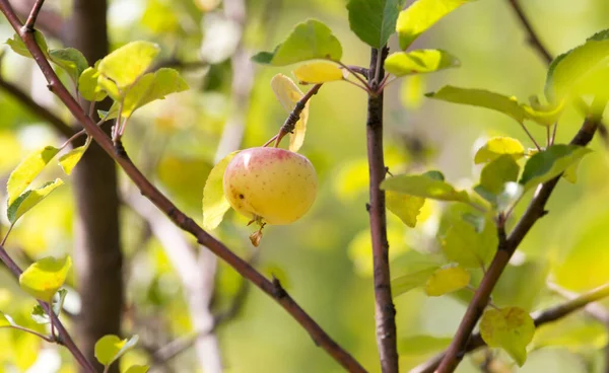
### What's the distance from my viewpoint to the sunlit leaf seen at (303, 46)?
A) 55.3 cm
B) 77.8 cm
A)

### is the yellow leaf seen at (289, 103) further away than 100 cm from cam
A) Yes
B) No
B)

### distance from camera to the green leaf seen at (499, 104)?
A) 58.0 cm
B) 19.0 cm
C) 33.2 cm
A)

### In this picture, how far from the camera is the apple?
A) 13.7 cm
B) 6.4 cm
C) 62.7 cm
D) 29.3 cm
C)

